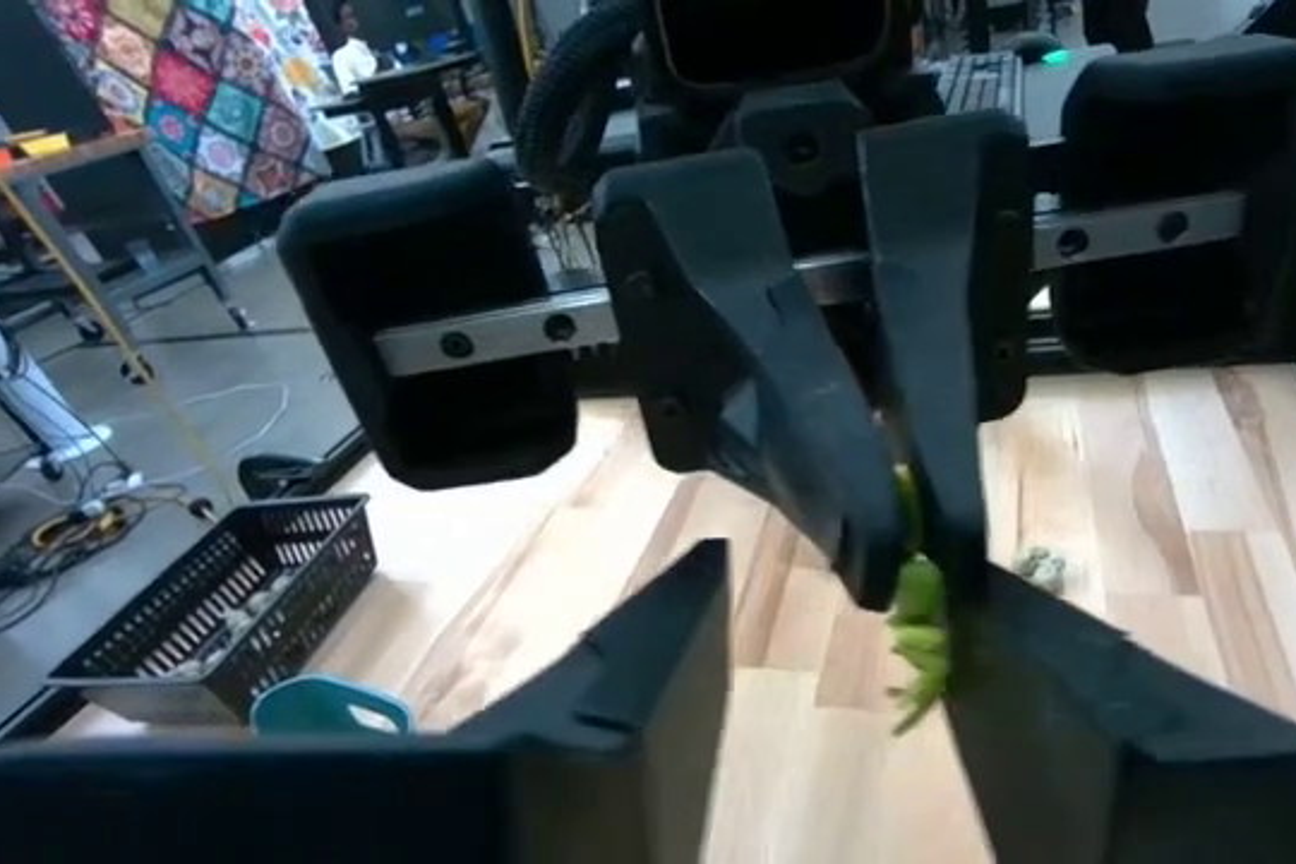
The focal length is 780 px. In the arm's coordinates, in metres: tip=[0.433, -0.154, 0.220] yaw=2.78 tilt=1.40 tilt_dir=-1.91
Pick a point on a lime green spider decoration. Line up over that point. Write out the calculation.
Lime green spider decoration: pixel (920, 630)
Spot straight below the gripper: (832, 574)
Error right in the picture ≈ 0.010 m
Error up in the picture ≈ -0.016 m
Picture right, in the arm's axes = (cos(yaw), sin(yaw)) = (cos(2.78), sin(2.78)) = (-0.935, 0.354)
Picture up, in the arm's axes = (-sin(yaw), cos(yaw)) = (-0.354, -0.935)
Move = error right × picture right + error up × picture up = 0.010 × (-0.935, 0.354) + (-0.016) × (-0.354, -0.935) = (-0.004, 0.019) m
Target = tip + move = (0.433, -0.154) + (-0.004, 0.019) = (0.429, -0.135) m
Distance to move = √((-0.004)² + 0.019²) = 0.019 m
Lined up before moving (within 0.02 m)? 0.019 < 0.02, so yes
